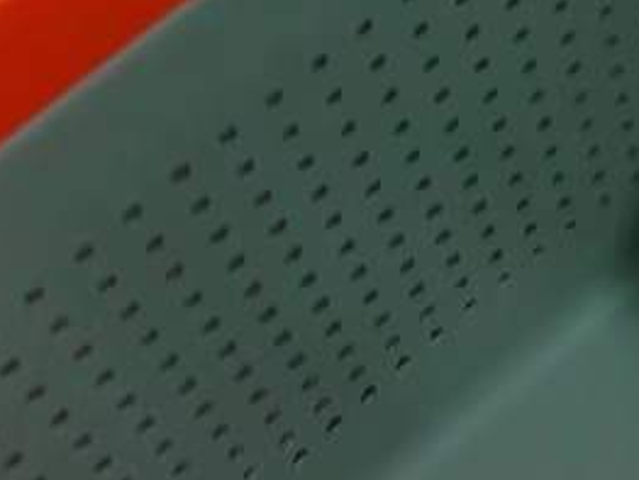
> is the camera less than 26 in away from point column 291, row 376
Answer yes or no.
yes
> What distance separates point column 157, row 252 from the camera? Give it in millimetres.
258 mm
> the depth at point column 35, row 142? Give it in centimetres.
22.6 cm
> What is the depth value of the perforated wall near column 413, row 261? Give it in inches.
12.2 in
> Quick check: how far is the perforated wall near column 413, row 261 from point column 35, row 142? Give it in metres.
0.106 m
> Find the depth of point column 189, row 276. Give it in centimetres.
26.7 cm
